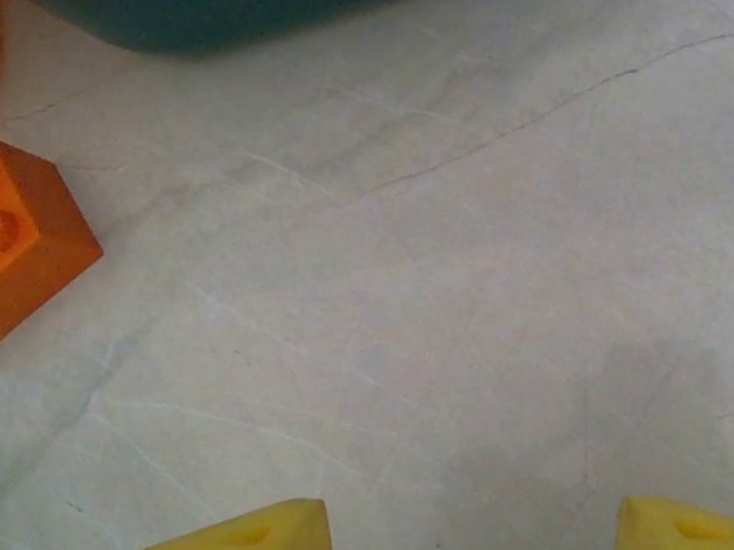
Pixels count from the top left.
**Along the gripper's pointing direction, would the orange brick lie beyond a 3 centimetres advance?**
yes

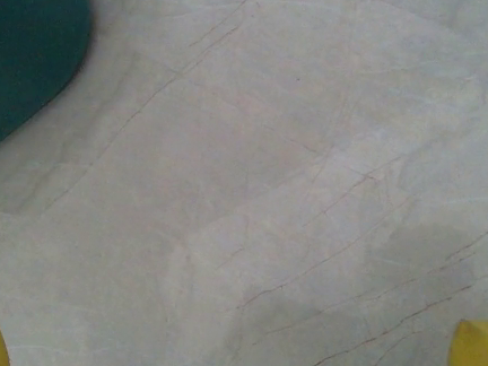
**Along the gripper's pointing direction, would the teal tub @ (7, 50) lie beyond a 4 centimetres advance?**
yes

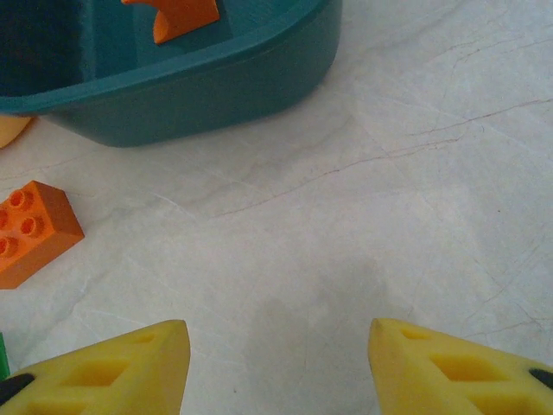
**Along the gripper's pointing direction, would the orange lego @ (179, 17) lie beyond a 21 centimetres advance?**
no

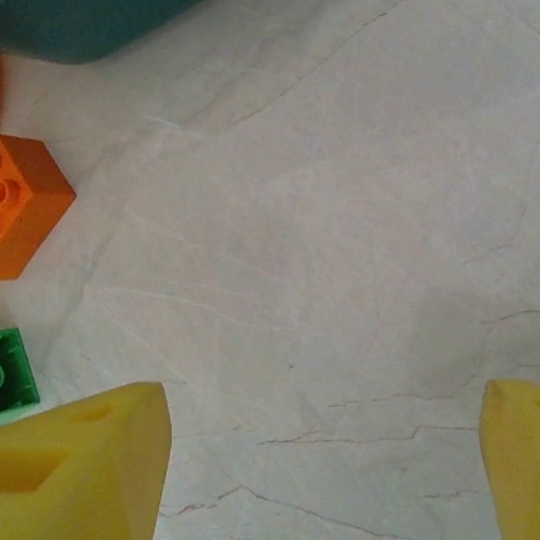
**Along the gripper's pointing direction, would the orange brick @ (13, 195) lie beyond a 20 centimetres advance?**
no

